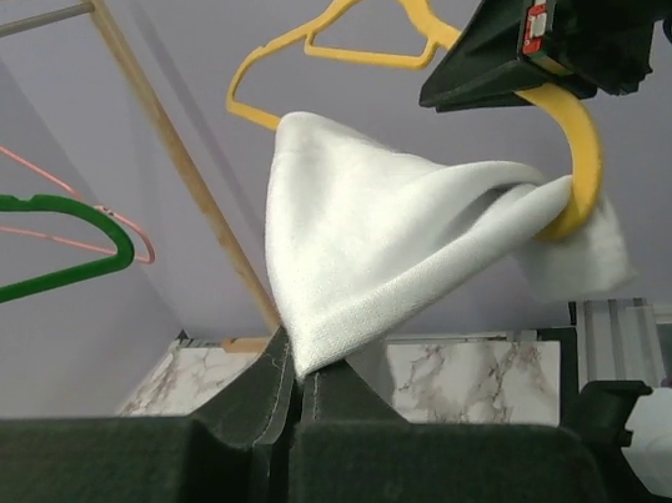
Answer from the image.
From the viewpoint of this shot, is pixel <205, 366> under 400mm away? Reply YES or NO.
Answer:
NO
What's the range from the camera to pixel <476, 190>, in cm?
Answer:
I'd say 16.0cm.
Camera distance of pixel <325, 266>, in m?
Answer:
Maybe 0.129m.
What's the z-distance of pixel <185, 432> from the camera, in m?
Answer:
About 0.036m.
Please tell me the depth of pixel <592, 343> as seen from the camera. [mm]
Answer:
609mm, roughly.
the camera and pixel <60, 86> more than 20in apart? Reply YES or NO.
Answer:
YES
